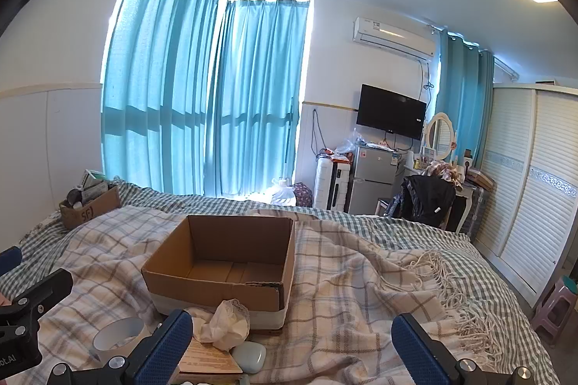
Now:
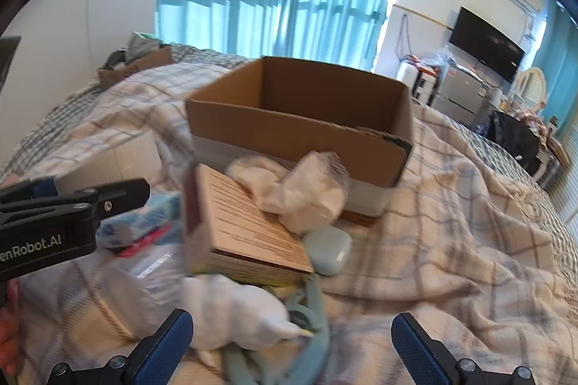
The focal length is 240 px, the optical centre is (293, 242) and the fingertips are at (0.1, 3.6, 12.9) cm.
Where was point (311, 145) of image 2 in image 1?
[222, 296]
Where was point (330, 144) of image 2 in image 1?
[232, 294]
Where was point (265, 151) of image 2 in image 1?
[197, 302]
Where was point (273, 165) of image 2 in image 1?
[201, 313]
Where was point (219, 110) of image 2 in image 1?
[164, 279]
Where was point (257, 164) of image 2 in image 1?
[192, 314]
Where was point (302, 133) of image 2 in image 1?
[216, 289]
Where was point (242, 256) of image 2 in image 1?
[194, 372]
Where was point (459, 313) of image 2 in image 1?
[344, 378]
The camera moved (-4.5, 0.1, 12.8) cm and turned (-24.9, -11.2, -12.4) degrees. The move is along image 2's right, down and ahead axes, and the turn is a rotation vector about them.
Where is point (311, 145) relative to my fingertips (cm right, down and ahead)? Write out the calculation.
Same point in image 1: (222, 296)
Lens distortion: too large to triangulate
Estimated depth ≈ 18.5 cm
Right of the camera ≈ 1.5 cm
Down from the camera ≈ -7.9 cm
From the fingertips = (right, down, depth) − fingertips = (1.5, -7.9, 18.5) − (0.1, 3.6, 12.9) = (1.4, -11.5, 5.6) cm
Between the fingers? no
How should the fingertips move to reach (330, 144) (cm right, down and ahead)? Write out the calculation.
Same point in image 1: (232, 294)
Lens distortion: too large to triangulate
Estimated depth ≈ 17.8 cm
Right of the camera ≈ 2.9 cm
Down from the camera ≈ -7.9 cm
From the fingertips = (right, down, depth) − fingertips = (2.9, -7.9, 17.8) − (0.1, 3.6, 12.9) = (2.8, -11.5, 4.9) cm
Between the fingers? no
